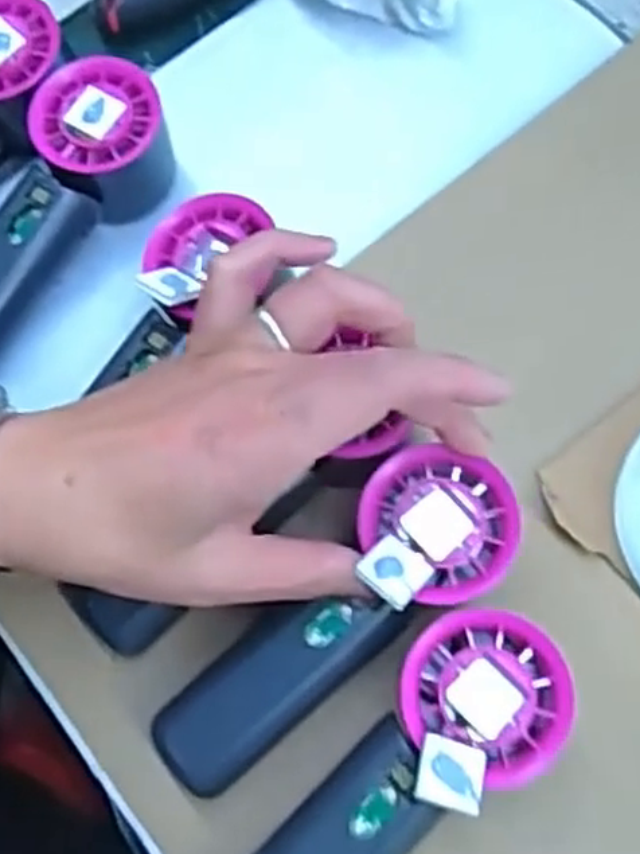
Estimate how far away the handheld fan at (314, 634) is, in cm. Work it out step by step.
Edges: (152, 740), (503, 474)
True size: about 15.8 cm
Size in pixels = sqrt((503 - 152)^2 + (740 - 474)^2) = 440 px
Focal length: about 960 px
Distance from the camera = focal length * true size / size in pixels = 960 * 15.8 / 440 = 34.5 cm
